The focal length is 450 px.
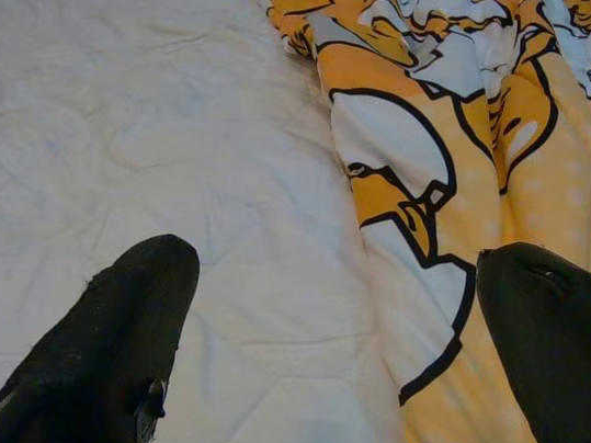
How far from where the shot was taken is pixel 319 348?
0.26 m

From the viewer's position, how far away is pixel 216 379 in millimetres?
257

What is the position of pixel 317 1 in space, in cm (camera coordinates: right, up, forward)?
(3.0, 30.0, 61.8)

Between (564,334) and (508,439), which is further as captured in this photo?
(508,439)

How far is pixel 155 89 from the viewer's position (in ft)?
1.70

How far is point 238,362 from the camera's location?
0.863ft

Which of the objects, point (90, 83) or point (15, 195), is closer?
point (15, 195)

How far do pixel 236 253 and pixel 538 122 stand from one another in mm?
234

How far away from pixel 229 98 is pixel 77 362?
0.45 meters

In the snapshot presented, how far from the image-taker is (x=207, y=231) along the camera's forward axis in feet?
1.12

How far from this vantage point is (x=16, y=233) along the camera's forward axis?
0.37 meters

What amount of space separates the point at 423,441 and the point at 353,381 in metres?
0.05

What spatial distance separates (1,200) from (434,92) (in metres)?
0.38

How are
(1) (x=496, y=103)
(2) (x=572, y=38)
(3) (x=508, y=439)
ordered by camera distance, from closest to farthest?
1. (3) (x=508, y=439)
2. (1) (x=496, y=103)
3. (2) (x=572, y=38)

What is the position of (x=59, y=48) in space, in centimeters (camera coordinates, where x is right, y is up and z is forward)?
(-33.3, 24.4, 64.3)

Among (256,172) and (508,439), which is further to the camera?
(256,172)

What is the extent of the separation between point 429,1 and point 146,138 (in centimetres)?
38.6

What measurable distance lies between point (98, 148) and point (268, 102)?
6.82 inches

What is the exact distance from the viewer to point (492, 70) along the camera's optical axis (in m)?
0.44

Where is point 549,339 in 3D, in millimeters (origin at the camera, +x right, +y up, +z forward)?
(44, -20, 76)

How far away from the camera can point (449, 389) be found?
0.21 metres

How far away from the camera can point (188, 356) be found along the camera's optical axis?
26.9 cm

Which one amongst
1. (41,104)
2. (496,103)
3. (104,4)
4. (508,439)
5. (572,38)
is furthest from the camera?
(104,4)
